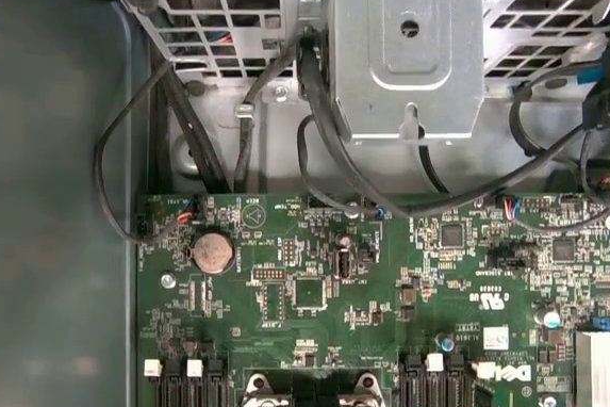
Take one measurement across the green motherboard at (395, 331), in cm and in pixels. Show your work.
Physical span ≈ 22.6 cm
Opposite edges: (138, 319), (575, 341)
Span in pixels = sqrt((575 - 138)^2 + (341 - 319)^2) = 438 px
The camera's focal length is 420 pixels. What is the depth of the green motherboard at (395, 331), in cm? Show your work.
Depth = focal length * physical span / span in pixels = 420 * 22.6 / 438 = 21.7 cm
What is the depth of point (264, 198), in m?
0.22
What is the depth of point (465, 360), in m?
0.21
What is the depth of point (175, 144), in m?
0.23
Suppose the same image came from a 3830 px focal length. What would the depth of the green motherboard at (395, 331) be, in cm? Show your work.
Depth = focal length * physical span / span in pixels = 3830 * 22.6 / 438 = 197.6 cm
